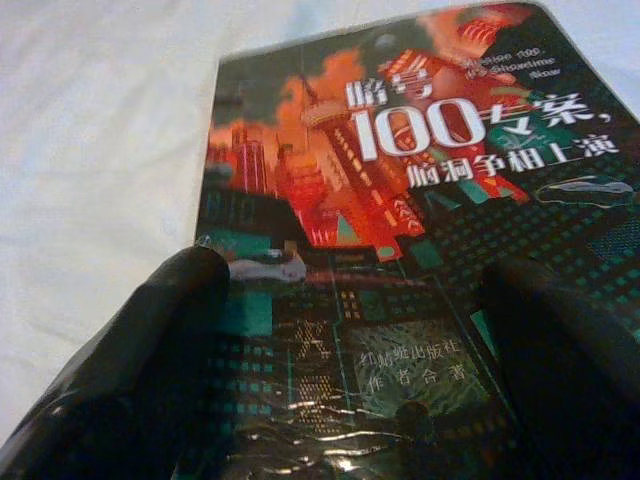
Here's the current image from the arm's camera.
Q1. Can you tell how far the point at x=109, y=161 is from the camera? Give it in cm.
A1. 16.9 centimeters.

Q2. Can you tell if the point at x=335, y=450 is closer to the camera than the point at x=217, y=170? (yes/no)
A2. Yes.

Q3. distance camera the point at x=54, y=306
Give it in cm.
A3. 12.8 centimeters.

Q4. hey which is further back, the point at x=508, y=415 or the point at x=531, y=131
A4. The point at x=531, y=131.

